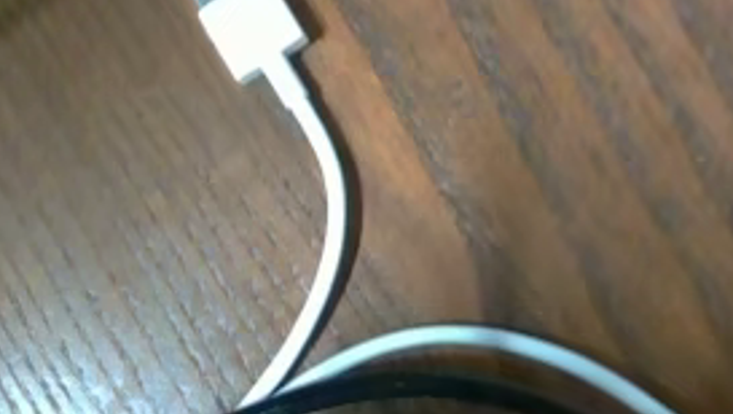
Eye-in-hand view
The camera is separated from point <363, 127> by 15.0 cm.
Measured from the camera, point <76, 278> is 14.6 cm away.
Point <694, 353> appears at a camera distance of 14.3 cm.
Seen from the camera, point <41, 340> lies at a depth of 14.5 cm.
